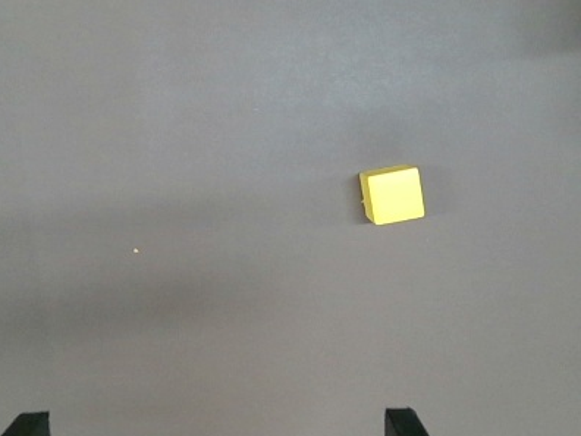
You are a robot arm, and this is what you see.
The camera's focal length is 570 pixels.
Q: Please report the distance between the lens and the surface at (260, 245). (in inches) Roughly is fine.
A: 24 in
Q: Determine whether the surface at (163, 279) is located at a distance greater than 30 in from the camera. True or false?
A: false
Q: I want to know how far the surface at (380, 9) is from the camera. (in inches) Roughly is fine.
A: 23 in
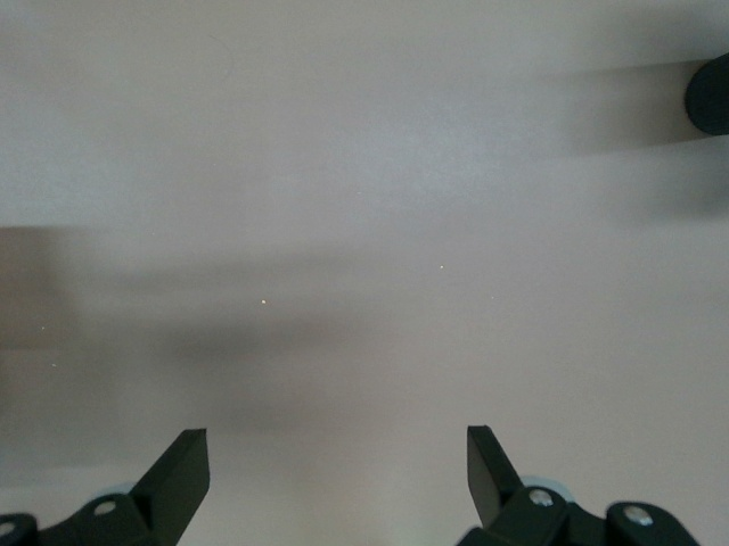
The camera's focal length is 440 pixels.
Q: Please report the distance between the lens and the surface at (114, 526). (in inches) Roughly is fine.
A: 4 in
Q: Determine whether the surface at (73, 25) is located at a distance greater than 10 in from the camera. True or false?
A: true
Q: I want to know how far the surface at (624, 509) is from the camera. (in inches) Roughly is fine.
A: 4 in
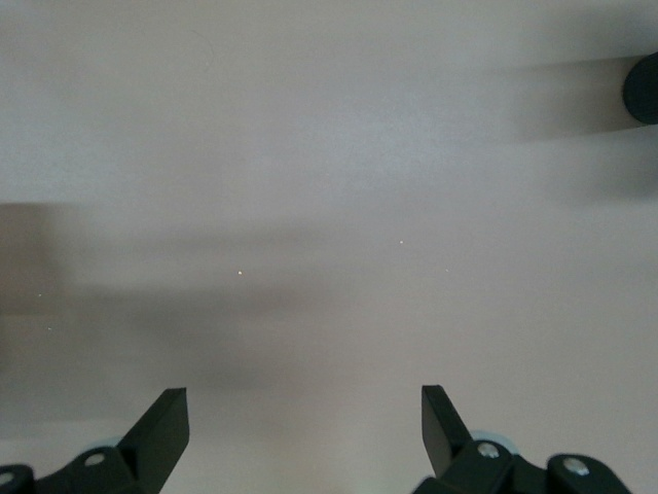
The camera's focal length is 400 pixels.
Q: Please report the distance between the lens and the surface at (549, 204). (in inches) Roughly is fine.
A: 23 in
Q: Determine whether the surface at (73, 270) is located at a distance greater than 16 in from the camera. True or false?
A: true
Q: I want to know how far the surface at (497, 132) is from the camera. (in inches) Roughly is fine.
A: 22 in
